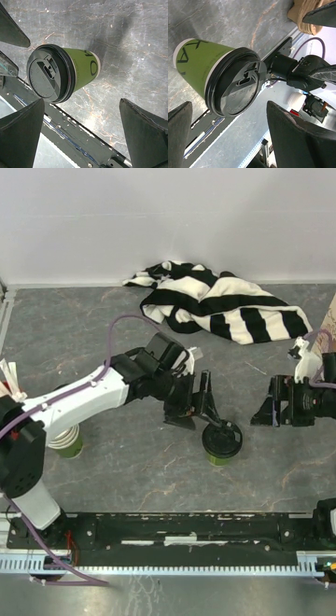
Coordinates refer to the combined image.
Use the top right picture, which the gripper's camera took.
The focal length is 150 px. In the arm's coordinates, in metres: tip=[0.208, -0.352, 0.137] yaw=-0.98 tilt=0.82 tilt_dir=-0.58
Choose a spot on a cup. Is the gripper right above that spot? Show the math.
Cup: pixel (199, 66)
Spot straight below the gripper: (219, 96)
Offset right in the picture ≈ 0.006 m, after correcting for the viewing angle (in raw pixels, the point is left of the landing spot)
Offset up in the picture ≈ 0.019 m
Picture right, in the arm's axes = (cos(yaw), sin(yaw)) = (cos(-0.98), sin(-0.98)) = (0.557, -0.830)
Picture up, in the arm's axes = (-sin(yaw), cos(yaw)) = (0.830, 0.557)
Move = offset right × picture right + offset up × picture up = 0.006 × (0.557, -0.830) + 0.019 × (0.830, 0.557) = (0.019, 0.006) m
Target = tip + move = (0.208, -0.352) + (0.019, 0.006) = (0.227, -0.346) m
Distance to move = √(0.019² + 0.006²) = 0.01992 m
Lined up (within 0.02 m)? 0.01992 < 0.02, so yes
